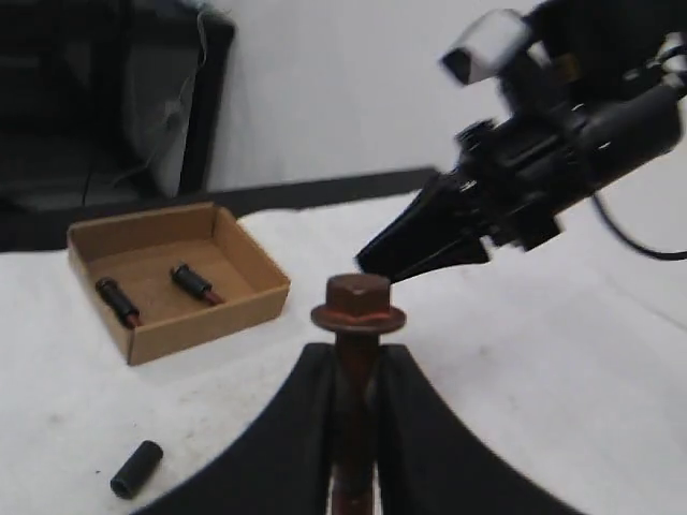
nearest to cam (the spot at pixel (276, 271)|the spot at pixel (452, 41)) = spot at pixel (276, 271)
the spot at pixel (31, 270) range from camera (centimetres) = 49.2
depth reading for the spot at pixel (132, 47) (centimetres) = 127.5
